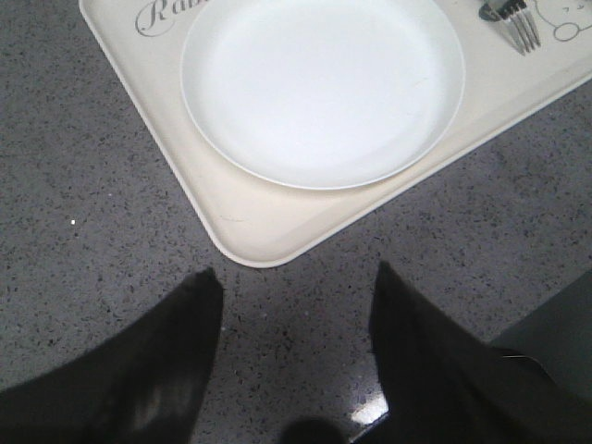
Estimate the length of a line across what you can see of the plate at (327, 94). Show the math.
True span ≈ 17.9 cm
Edge pixels: (183, 94), (462, 94)
Span in the image = 462 − 183 = 279 px
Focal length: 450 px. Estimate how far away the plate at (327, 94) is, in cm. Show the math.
Distance = focal length × true span / span in the image = 450 × 17.9 / 279 = 28.9 cm
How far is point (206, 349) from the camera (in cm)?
11.3
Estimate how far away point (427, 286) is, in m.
0.260
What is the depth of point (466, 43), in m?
0.325
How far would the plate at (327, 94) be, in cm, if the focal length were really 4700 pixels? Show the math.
Distance = focal length × true span / span in the image = 4700 × 17.9 / 279 = 301.5 cm
